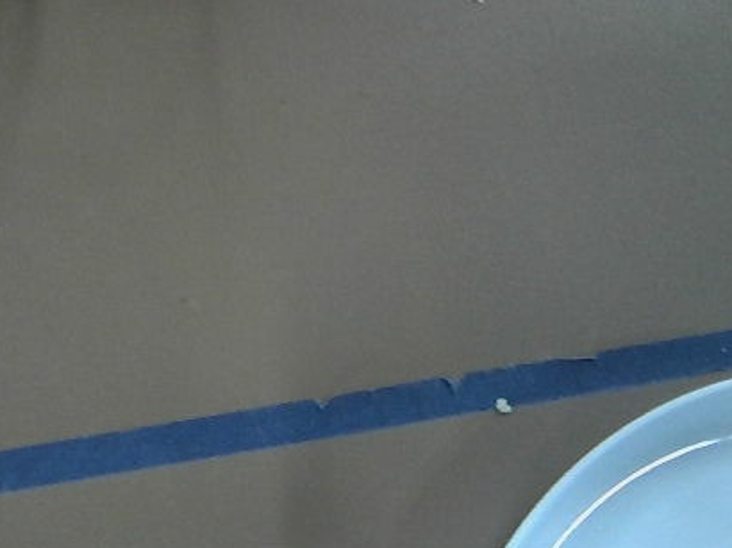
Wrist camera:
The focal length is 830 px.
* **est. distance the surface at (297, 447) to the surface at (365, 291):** 4.1 cm
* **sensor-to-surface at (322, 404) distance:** 20.0 cm
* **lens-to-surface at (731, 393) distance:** 19.0 cm
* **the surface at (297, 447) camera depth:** 19.7 cm
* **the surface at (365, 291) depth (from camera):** 20.7 cm
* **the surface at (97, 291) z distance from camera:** 20.1 cm
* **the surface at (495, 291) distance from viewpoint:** 21.0 cm
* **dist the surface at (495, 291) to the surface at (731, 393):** 5.7 cm
